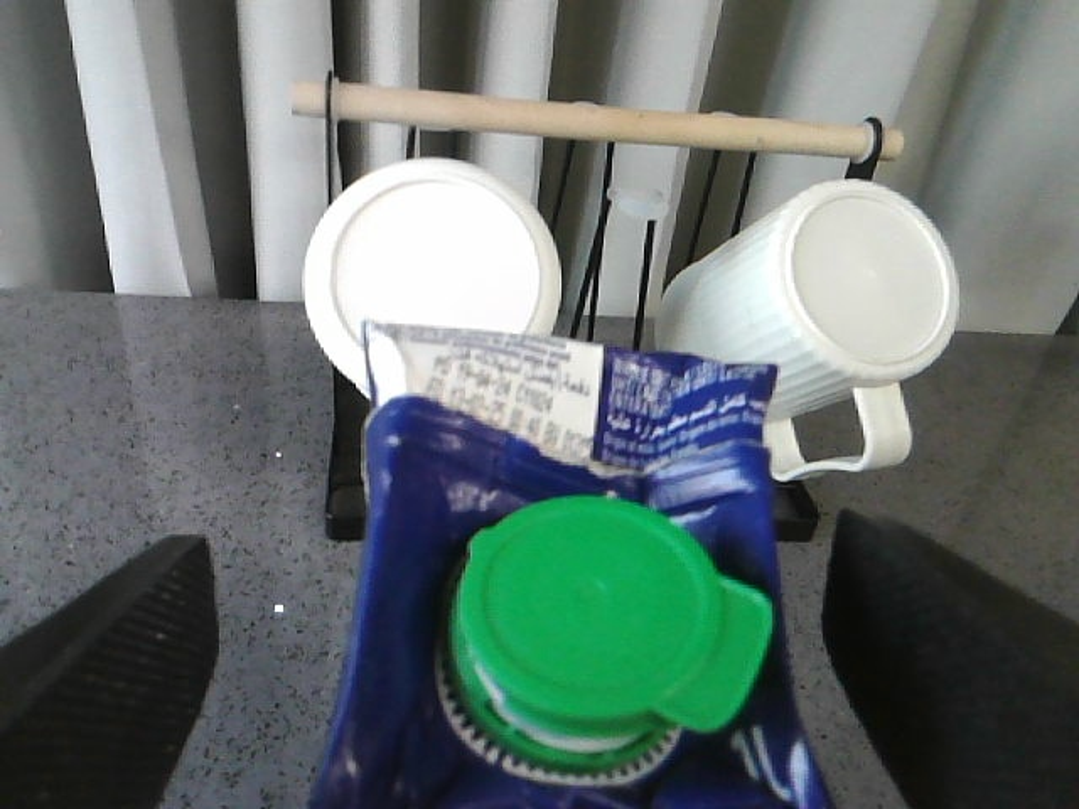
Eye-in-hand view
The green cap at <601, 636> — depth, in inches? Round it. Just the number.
4
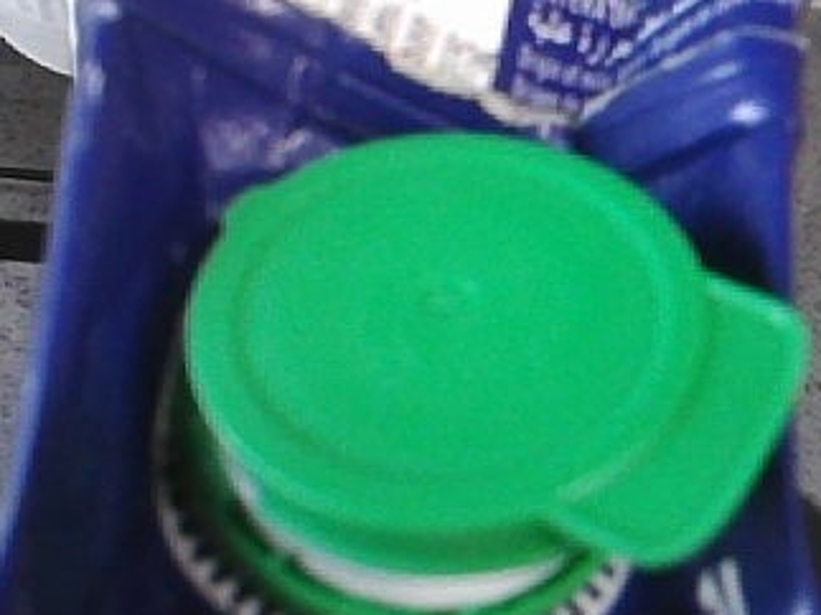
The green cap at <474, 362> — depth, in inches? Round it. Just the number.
3
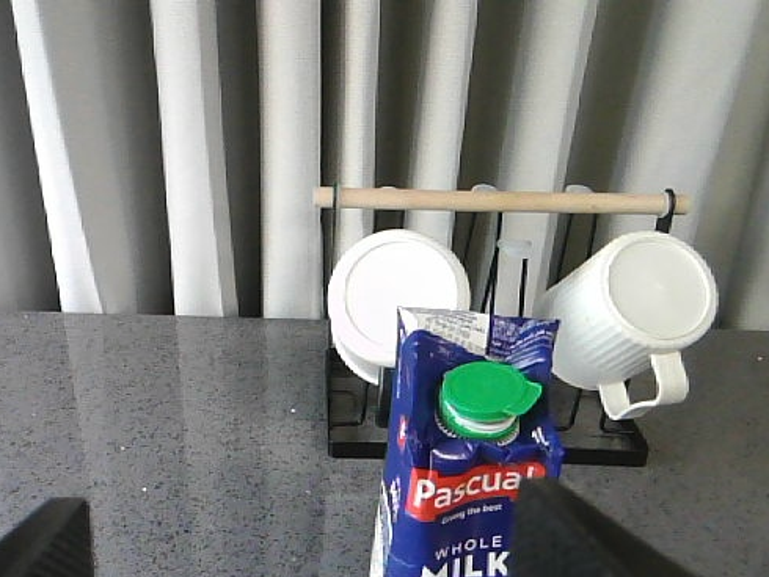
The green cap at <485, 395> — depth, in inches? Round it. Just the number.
11
